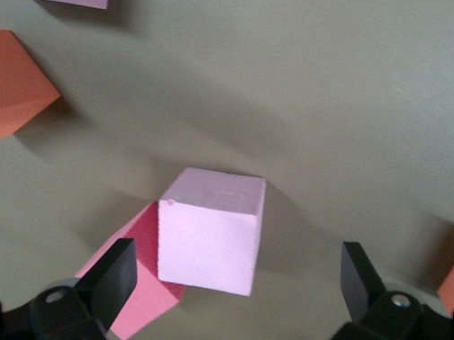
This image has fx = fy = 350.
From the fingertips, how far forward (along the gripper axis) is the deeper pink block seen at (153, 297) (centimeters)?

Around 6.8 cm

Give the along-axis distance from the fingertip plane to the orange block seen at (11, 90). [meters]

Around 0.076 m

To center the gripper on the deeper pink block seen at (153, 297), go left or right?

Left

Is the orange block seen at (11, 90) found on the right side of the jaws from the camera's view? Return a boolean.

False

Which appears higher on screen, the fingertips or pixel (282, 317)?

The fingertips

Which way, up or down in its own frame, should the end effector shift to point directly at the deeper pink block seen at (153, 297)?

Down

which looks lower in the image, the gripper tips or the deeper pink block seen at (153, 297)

The deeper pink block seen at (153, 297)

